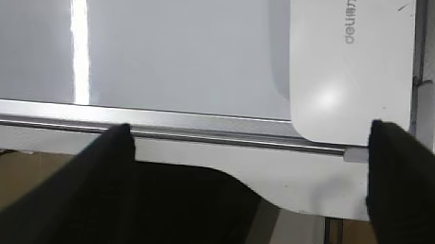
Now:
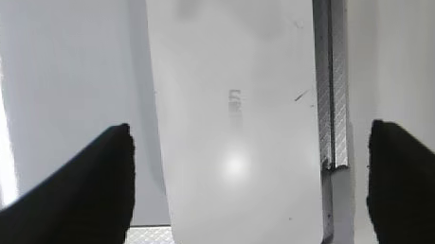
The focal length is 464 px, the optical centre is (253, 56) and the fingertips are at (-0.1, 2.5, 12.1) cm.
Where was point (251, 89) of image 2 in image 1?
out of view
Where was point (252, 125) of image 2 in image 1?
[362, 29]
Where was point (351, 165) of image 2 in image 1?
[434, 82]
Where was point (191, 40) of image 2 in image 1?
out of view
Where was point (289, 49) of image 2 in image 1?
out of view
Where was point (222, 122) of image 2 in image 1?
[338, 25]
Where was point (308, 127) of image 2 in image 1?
[406, 32]
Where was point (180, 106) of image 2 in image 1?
[308, 10]
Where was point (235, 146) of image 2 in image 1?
[347, 46]
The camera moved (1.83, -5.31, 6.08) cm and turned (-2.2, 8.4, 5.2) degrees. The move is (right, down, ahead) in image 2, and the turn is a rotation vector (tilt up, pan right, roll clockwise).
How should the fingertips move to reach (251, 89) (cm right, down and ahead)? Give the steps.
Match in image 1: out of view, so can't triangulate
Estimated depth ≈ 17.6 cm
Right of the camera = (x - centre x) · depth / focal length = (251 - 253) · 17.6 / 464 = -0.1 cm
Down from the camera = (y - centre y) · depth / focal length = (89 - 56) · 17.6 / 464 = 1.3 cm
From the fingertips = (right, down, depth) - fingertips = (-0.1, 1.3, 17.6) - (-0.1, 2.5, 12.1) = (0.0, -1.2, 5.5) cm
Is that point where the fingertips would close? no
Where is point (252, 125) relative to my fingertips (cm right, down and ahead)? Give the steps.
Match in image 1: (362, 29)
Lens distortion: small
Corrected for the turn = (362, 29) rotated by (2.2, -8.4, -5.2) degrees = (289, 5)
Disparity in y = 5 - 125 = -120 px
Pixels from centre = 5 - 56 = -51 px
Depth = (focal length · move down - pixels from centre · move ahead) / disparity = (464 · (-5.31) - (-51) · 6.08) / (-120) = (-2463.84 - (-310.08)) / (-120) = -2153.76 / (-120) = 17.9 cm
Right of the camera = (x - centre x) · depth / focal length = (252 - 253) · 17.9 / 464 = 0.0 cm
Down from the camera = (y - centre y) · depth / focal length = (125 - 56) · 17.9 / 464 = 2.7 cm
From the fingertips = (right, down, depth) - fingertips = (0.0, 2.7, 17.9) - (-0.1, 2.5, 12.1) = (0.1, 0.2, 5.8) cm
Is that point where the fingertips would close? no
